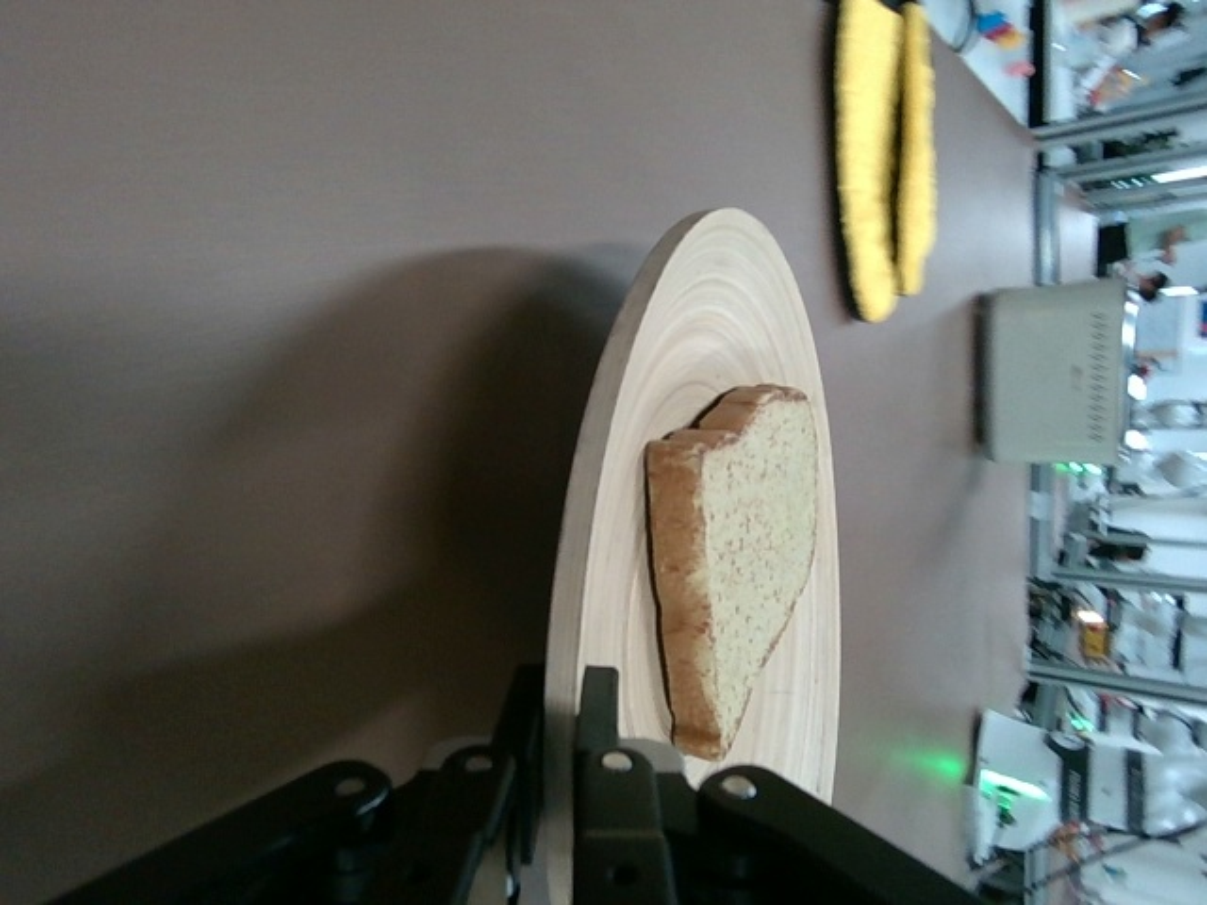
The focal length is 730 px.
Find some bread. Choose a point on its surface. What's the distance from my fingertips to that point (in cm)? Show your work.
Where the fingertips would meet: pixel (563, 736), depth ≈ 16.4 cm
Bread: pixel (730, 481), depth ≈ 22.4 cm
Ahead = object depth − fingertip depth = 22.4 − 16.4 = 6.0 cm
Right of the fingertips ≈ 4.7 cm
Down from the fingertips ≈ -5.6 cm
Straight-line distance = √(ahead² + right² + down²) = √(6.0² + 4.7² + (-5.6)²) = 9.5 cm
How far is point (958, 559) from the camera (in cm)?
95.4
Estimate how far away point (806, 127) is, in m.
0.47
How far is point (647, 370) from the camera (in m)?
0.20
